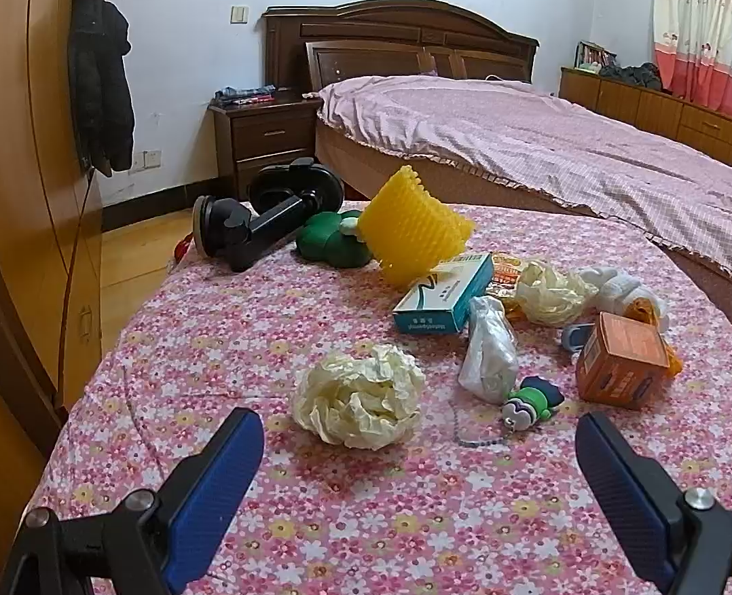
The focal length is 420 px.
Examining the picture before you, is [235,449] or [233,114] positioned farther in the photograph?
[233,114]

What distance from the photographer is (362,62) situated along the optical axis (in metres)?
1.984

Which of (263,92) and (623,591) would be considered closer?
(623,591)

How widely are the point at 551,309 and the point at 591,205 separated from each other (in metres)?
0.740

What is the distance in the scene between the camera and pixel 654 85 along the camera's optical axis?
2336mm

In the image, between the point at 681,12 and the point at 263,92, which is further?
the point at 681,12

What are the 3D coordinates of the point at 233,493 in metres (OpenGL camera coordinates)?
(-0.034, -0.048, -0.092)

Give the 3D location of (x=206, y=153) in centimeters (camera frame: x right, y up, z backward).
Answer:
(-82.1, 71.1, -191.2)

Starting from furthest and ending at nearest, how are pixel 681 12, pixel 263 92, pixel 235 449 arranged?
pixel 681 12, pixel 263 92, pixel 235 449

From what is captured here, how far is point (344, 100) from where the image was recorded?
1.697 meters

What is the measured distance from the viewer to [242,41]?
1.709 meters

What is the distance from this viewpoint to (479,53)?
2.363 m

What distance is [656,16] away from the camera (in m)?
2.158

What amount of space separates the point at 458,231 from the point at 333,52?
6.500ft

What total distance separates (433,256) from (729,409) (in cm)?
27.1

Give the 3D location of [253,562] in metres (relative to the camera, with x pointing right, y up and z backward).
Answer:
(-0.057, -0.124, -0.164)

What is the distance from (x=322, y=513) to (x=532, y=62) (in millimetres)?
3450

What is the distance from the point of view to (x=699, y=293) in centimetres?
34.7

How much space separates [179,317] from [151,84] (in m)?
1.827

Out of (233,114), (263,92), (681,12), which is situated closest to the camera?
(233,114)

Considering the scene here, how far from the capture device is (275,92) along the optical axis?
6.081 ft

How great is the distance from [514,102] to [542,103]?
0.343 m

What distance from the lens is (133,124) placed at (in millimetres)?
1256
